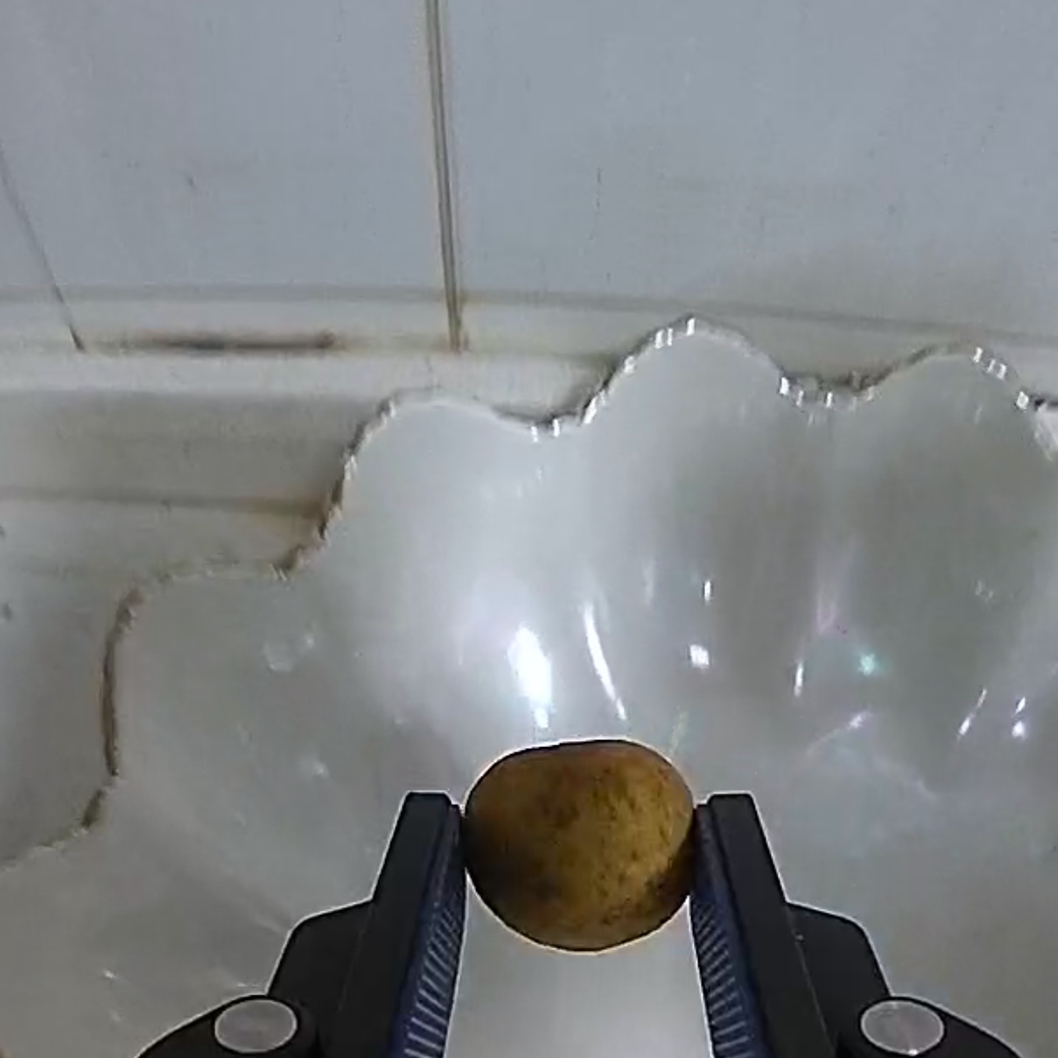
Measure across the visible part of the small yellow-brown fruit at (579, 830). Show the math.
Physical size ≈ 2.3 cm
Edge pixels: (579, 742), (579, 950)
Size in pixels = 950 - 742 = 208 px
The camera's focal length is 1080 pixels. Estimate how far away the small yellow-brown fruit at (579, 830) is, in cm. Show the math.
Depth = focal length * physical size / size in pixels = 1080 * 2.3 / 208 = 11.9 cm
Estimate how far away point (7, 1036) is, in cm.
13.6
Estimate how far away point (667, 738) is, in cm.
23.0
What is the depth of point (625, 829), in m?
0.111
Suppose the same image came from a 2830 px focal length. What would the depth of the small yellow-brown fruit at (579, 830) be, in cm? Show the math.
Depth = focal length * physical size / size in pixels = 2830 * 2.3 / 208 = 31.3 cm
